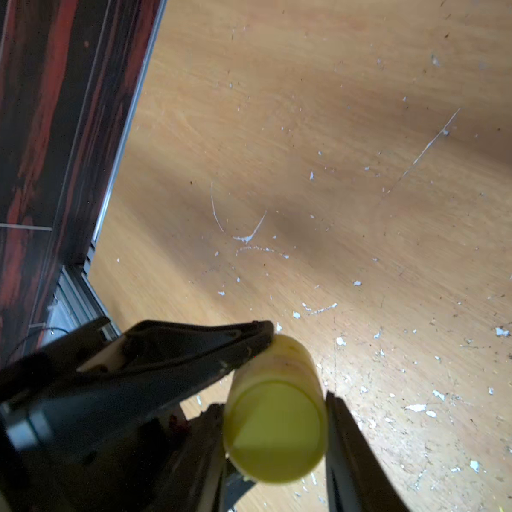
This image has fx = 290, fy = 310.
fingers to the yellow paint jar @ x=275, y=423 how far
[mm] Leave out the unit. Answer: 16
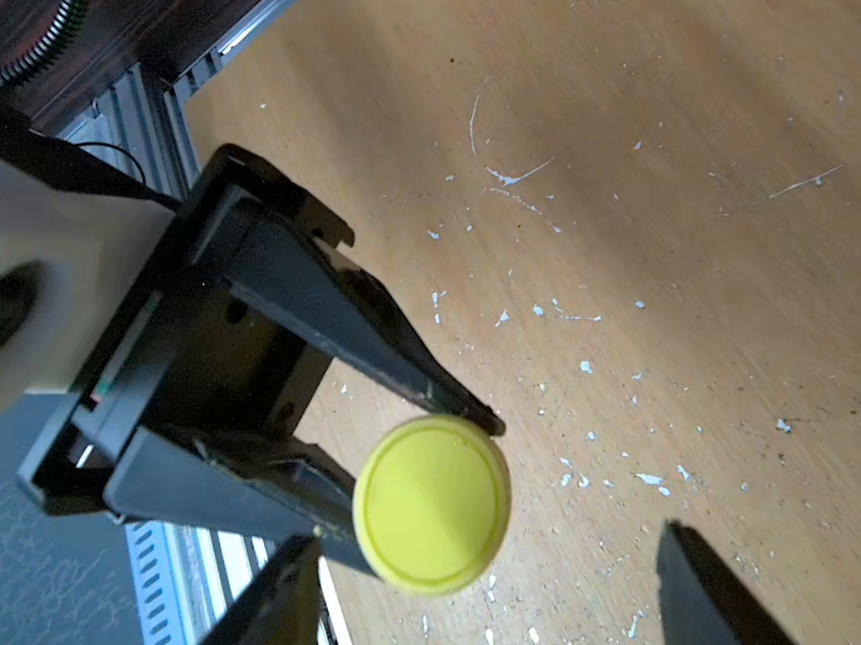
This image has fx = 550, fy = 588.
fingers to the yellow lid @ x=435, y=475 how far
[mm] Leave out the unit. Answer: 24
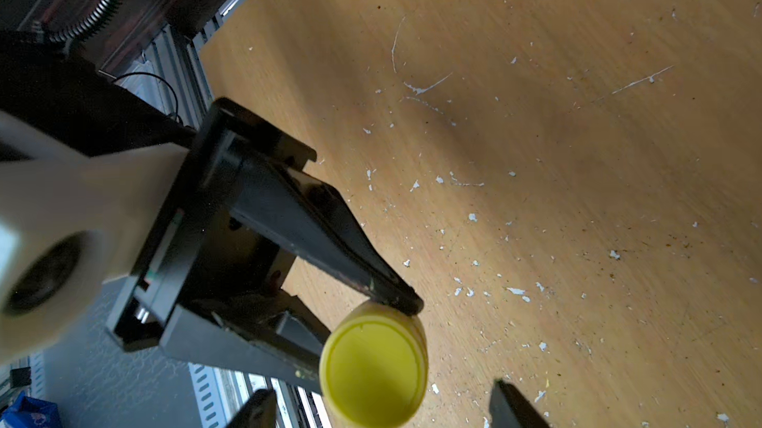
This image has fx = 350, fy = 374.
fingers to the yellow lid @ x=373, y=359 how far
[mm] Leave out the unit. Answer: 13
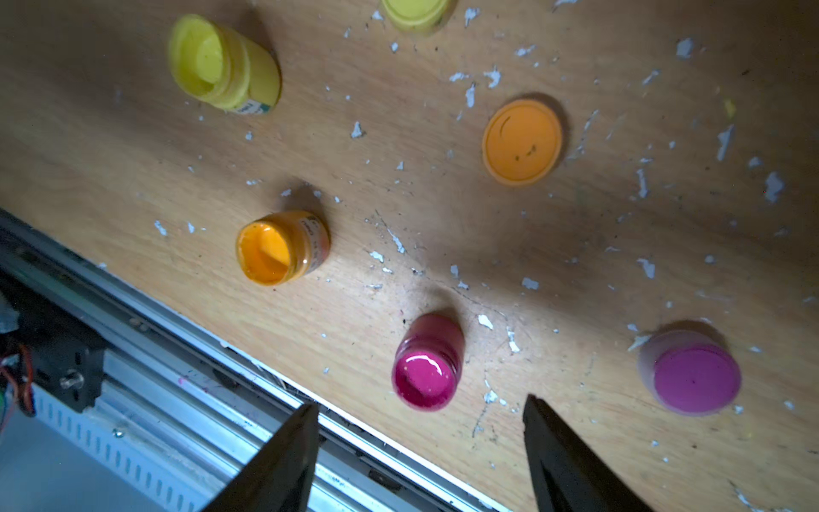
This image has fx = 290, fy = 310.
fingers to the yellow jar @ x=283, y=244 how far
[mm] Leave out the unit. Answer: 92
